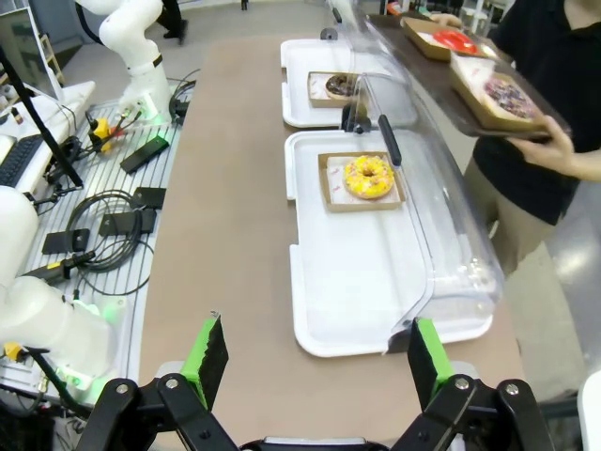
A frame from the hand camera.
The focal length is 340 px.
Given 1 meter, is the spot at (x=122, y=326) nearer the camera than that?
Yes.

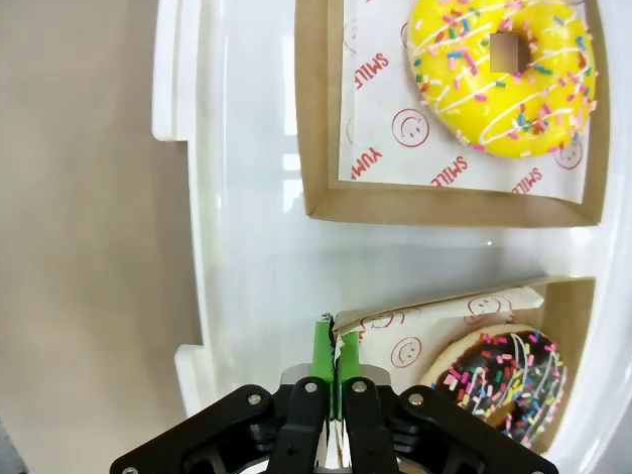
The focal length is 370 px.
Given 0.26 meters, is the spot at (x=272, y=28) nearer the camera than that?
Yes.

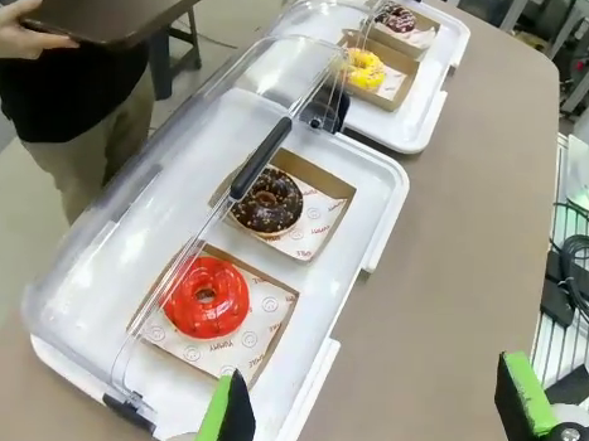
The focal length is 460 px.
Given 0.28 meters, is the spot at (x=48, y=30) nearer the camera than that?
No.

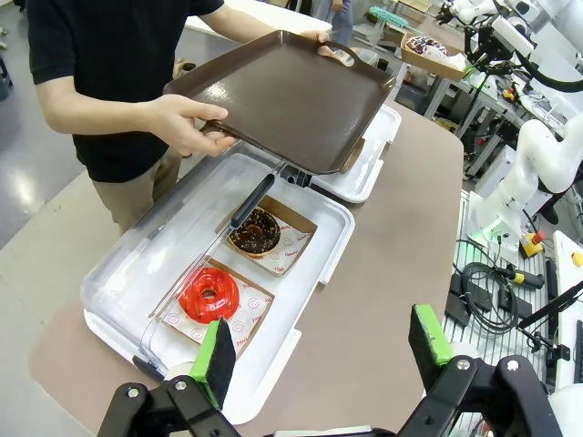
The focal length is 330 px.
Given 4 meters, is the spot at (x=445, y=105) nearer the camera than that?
Yes.

